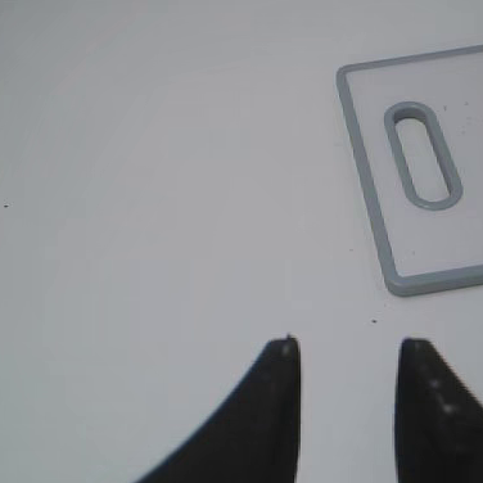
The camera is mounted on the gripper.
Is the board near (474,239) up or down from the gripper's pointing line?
down
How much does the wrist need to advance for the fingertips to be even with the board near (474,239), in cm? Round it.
about 28cm
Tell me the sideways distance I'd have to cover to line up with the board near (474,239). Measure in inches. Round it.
right: 3in
